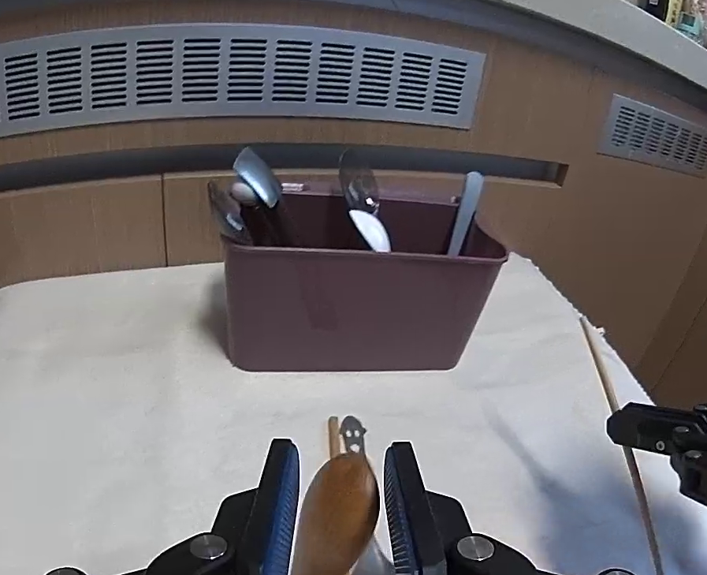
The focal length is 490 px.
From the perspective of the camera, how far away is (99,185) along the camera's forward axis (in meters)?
0.37

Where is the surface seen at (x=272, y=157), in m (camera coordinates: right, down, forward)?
(-0.072, -0.117, 0.419)

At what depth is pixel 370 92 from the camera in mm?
408

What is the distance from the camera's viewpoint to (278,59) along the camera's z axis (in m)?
0.36

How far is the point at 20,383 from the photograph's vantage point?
0.936ft

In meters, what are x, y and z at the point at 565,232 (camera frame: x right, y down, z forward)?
(0.273, -0.074, 0.582)

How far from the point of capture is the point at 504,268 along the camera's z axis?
1.666 ft

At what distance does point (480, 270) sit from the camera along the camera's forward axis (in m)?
0.31

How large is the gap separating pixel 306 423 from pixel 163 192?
24.0 cm

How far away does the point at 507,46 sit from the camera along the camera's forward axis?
41.9 cm

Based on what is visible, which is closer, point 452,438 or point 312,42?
point 452,438

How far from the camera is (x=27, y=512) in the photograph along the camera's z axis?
209mm

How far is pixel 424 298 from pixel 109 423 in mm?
223

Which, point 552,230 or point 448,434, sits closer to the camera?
point 448,434

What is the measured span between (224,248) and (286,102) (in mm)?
175

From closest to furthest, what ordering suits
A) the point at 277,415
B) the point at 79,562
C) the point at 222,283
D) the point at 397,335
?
the point at 79,562 < the point at 277,415 < the point at 397,335 < the point at 222,283

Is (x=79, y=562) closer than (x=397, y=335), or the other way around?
(x=79, y=562)

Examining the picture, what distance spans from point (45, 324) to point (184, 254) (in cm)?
14.7

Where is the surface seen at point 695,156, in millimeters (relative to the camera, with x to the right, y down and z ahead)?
(525, -211, 592)

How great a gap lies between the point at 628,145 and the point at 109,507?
660 millimetres

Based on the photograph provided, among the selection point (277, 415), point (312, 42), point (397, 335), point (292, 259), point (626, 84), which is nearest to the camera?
point (292, 259)

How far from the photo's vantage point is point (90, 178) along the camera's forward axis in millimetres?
373

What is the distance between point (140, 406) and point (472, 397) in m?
0.24
